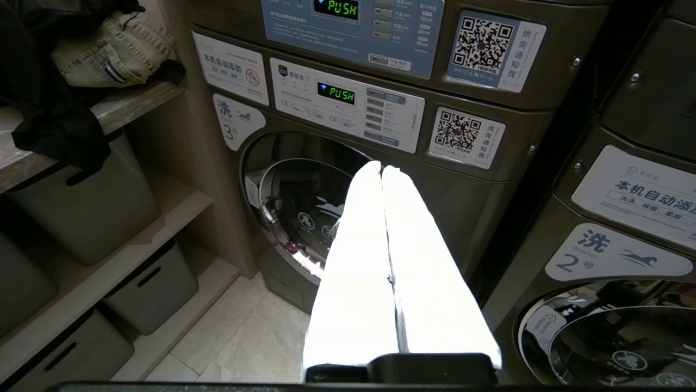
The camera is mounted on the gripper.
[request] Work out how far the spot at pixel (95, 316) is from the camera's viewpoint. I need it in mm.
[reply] 994 mm
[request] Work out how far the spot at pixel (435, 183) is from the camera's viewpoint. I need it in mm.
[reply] 638 mm
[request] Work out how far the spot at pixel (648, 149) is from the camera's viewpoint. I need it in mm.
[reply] 436 mm
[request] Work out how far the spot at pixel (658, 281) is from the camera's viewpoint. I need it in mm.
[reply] 541 mm
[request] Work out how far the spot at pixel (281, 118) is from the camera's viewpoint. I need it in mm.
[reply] 705 mm
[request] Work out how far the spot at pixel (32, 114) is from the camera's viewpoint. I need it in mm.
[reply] 620 mm
